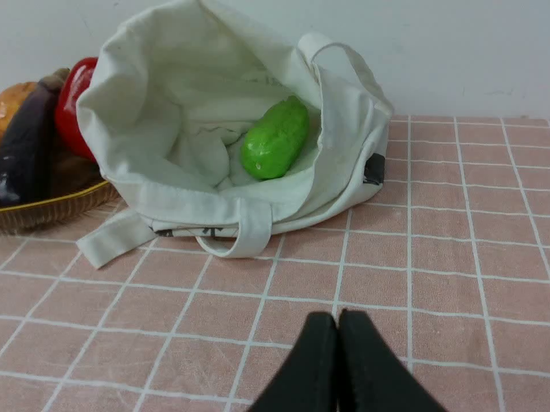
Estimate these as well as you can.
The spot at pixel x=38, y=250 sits 15in from the camera.
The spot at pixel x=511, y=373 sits 10in from the camera.
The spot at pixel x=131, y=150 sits 14in from the camera.
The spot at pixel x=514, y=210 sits 15in from the camera.
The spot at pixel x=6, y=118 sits 18in from the camera.
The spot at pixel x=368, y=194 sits 15in from the camera.
